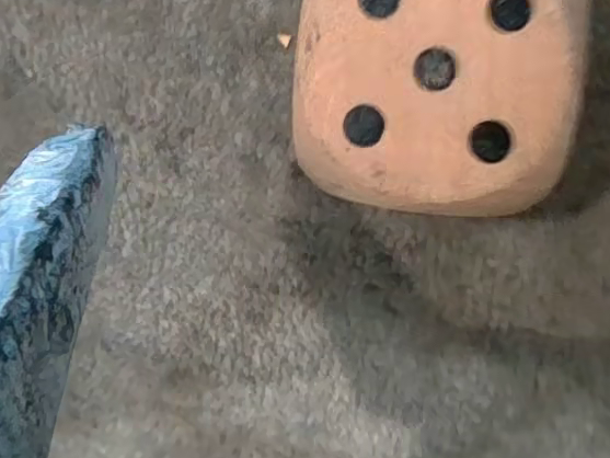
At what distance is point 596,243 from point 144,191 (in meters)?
0.129

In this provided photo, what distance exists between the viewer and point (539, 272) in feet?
0.630

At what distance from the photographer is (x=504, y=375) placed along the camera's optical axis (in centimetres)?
19.9

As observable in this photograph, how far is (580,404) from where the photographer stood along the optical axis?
0.641ft

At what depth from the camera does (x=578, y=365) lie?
0.636 ft

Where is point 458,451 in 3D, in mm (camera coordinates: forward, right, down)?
(205, 44, 64)

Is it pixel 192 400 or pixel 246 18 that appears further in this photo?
pixel 192 400

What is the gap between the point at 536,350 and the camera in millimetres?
196

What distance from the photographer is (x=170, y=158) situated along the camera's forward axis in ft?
0.684

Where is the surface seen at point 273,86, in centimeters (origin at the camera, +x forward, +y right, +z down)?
(19.6, -0.9, -4.0)

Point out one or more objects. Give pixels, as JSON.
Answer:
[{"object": "die", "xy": [441, 64]}]

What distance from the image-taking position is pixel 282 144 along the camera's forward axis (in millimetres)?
200

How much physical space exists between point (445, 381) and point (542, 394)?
0.027 meters

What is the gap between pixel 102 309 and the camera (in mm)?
223

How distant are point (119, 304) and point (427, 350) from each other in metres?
0.095

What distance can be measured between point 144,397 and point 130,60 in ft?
0.339
